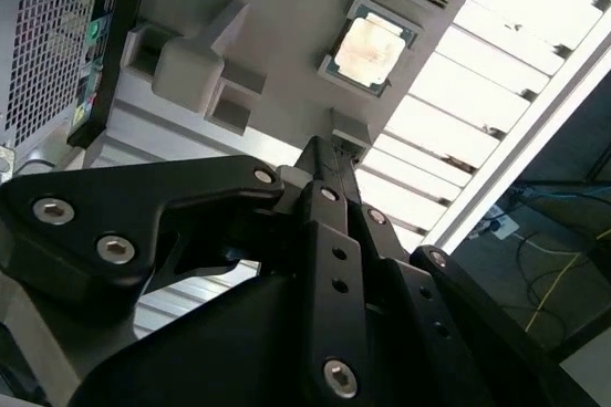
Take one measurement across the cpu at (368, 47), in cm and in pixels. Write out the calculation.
Physical size: about 5.8 cm
Edge pixels: (350, 82), (389, 10)
Size in the image = sqrt((389 - 350)^2 + (82 - 10)^2) = 82 px
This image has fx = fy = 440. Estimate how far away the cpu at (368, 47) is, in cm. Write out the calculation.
Distance from the camera = focal length * physical size / size in the image = 440 * 5.8 / 82 = 31.1 cm
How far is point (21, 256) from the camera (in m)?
0.067
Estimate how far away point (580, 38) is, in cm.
33.4
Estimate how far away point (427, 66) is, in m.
0.348
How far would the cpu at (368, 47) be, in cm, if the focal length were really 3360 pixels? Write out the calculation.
Distance from the camera = focal length * physical size / size in the image = 3360 * 5.8 / 82 = 237.7 cm
